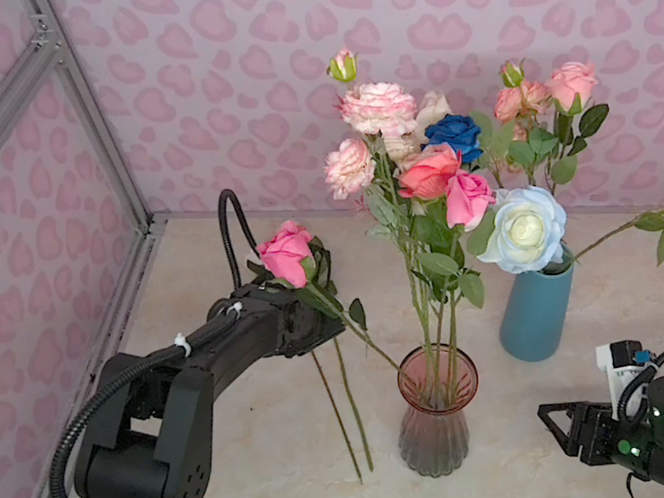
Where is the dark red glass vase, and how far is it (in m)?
(437, 381), 0.798 m
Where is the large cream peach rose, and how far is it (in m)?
(434, 107), 0.748 m
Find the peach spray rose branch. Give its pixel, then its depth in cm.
(405, 146), 71.5 cm
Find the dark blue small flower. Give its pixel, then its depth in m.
(460, 132), 0.687 m
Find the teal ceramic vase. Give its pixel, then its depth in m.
(534, 318), 0.988 m
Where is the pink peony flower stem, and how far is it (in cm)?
(373, 114), 60.6 cm
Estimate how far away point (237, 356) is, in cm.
60.8
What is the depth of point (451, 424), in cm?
90.0
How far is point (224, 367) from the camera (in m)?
0.58
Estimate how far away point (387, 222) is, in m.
0.70
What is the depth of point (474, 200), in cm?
58.9
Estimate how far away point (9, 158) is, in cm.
88.9
